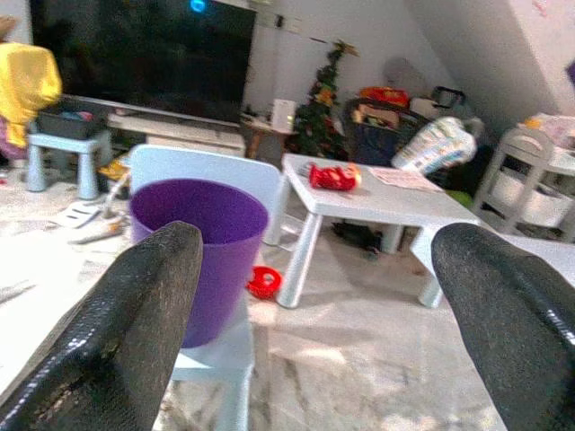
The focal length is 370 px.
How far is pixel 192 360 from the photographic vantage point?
2.458ft

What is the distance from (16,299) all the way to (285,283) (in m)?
0.85

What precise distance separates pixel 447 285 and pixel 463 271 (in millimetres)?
10

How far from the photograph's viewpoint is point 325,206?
1.19 metres

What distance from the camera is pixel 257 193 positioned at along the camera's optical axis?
3.047ft

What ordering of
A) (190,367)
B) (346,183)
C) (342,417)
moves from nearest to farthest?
1. (190,367)
2. (342,417)
3. (346,183)

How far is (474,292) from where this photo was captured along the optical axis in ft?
0.27

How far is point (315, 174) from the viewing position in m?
1.27

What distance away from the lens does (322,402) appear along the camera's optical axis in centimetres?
104.2

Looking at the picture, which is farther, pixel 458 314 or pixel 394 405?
pixel 394 405

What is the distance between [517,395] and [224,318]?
755 mm

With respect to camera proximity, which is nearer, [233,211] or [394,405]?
[233,211]

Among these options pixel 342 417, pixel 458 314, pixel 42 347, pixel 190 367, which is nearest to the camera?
pixel 42 347

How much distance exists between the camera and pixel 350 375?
45.16 inches

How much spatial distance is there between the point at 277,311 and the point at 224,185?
0.66 meters

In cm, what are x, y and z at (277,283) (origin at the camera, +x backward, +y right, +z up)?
(-138.8, -3.0, -26.8)

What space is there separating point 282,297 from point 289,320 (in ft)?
0.28

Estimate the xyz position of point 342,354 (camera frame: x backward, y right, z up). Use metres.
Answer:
(-1.215, 0.192, -0.471)

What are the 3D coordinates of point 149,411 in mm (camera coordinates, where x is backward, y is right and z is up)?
(-73, -27, -40)

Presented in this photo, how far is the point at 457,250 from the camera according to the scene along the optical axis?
0.09 meters

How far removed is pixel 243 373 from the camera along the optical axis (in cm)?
76.0
